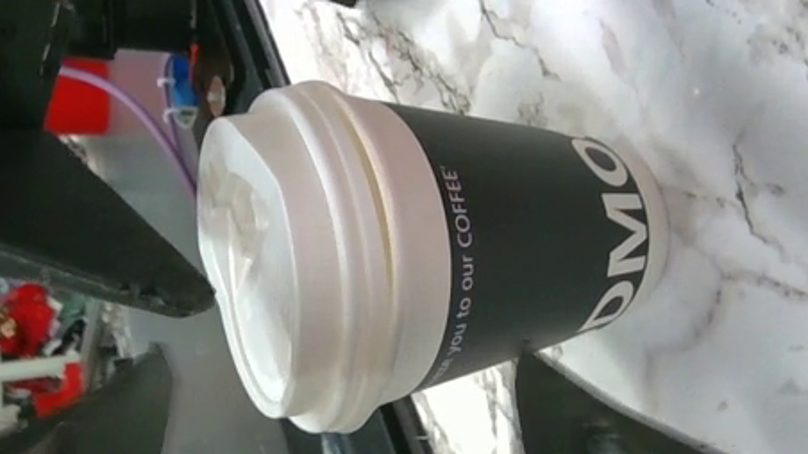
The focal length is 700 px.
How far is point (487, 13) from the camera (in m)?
0.276
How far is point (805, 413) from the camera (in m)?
0.185
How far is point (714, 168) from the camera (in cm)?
20.1
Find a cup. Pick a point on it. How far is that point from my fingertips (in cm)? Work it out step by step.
Where the fingertips would meet: at (340, 370), depth: about 14.9 cm
Cup: at (394, 251), depth: about 14.5 cm
Forward = object depth - fingertip depth = 14.5 - 14.9 = -0.4 cm
Right of the fingertips: about 1.1 cm
Down from the fingertips: about -2.5 cm
Straight-line distance = sqrt(forward^2 + right^2 + down^2) = sqrt((-0.4)^2 + 1.1^2 + (-2.5)^2) = 2.8 cm
